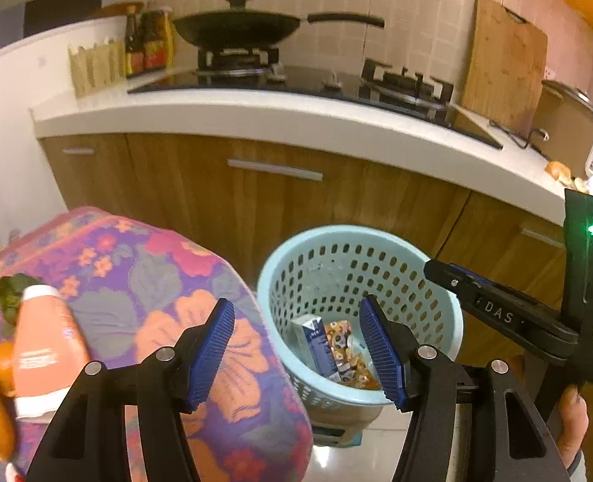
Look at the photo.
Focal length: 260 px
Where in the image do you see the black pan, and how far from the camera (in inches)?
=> 238,28, 15.8 inches
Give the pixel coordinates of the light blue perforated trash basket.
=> 280,270
